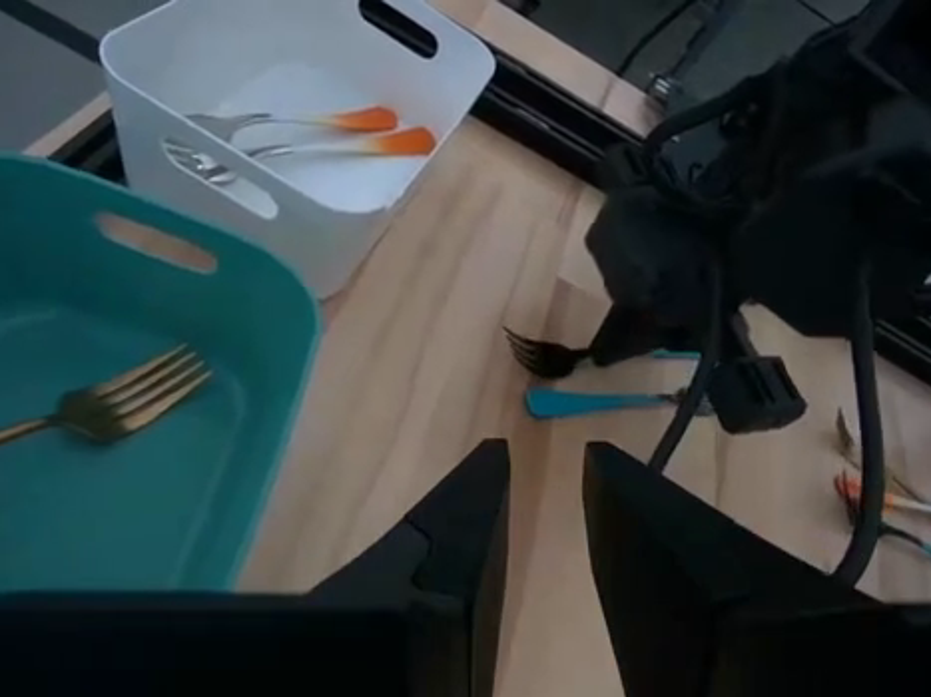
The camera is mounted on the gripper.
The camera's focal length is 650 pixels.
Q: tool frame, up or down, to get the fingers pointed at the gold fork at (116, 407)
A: Go down.
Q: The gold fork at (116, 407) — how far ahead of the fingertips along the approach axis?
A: Estimated 0.150 meters.
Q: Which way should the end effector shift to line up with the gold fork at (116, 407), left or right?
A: Left for the gold fork at (116, 407).
